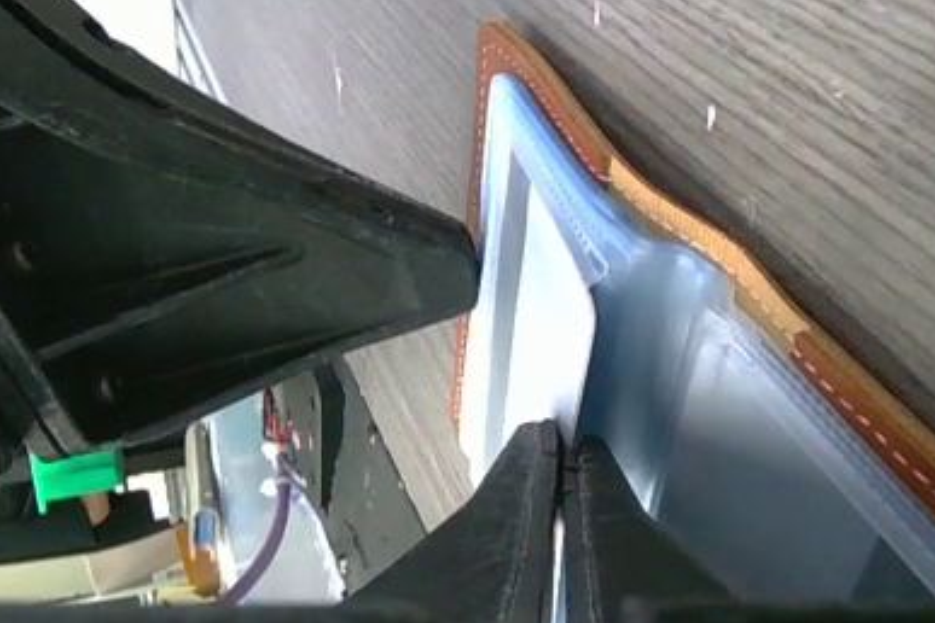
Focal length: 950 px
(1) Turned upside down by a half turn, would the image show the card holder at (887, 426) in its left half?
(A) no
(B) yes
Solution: (B) yes
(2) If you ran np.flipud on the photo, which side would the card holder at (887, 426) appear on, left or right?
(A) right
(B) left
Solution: (A) right
